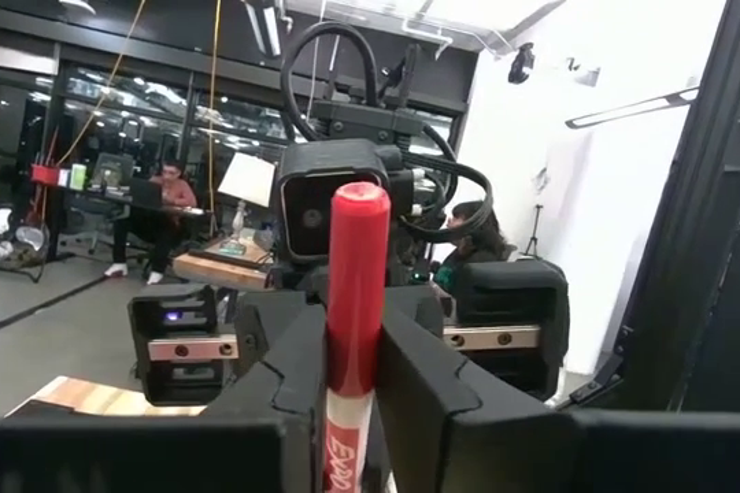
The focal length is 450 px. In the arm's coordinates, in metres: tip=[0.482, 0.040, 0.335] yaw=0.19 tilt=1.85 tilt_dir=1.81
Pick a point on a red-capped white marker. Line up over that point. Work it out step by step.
Red-capped white marker: pixel (359, 260)
Going straight down, the gripper lands at: (329, 457)
Error right in the picture ≈ -0.004 m
Error up in the picture ≈ -0.027 m (measured parallel to the ground, though from here the point appears above the landing spot)
Picture right, in the arm's axes = (cos(yaw), sin(yaw)) = (cos(0.19), sin(0.19)) = (0.982, 0.189)
Picture up, in the arm's axes = (-sin(yaw), cos(yaw)) = (-0.189, 0.982)
Move = error right × picture right + error up × picture up = -0.004 × (0.982, 0.189) + (-0.027) × (-0.189, 0.982) = (0.001, -0.027) m
New position = tip + move = (0.482, 0.040) + (0.001, -0.027) = (0.483, 0.013) m
Distance to move = √(0.001² + (-0.027)²) = 0.027 m
Lined up before the move (within 0.02 m)? 0.027 ≥ 0.02, so no
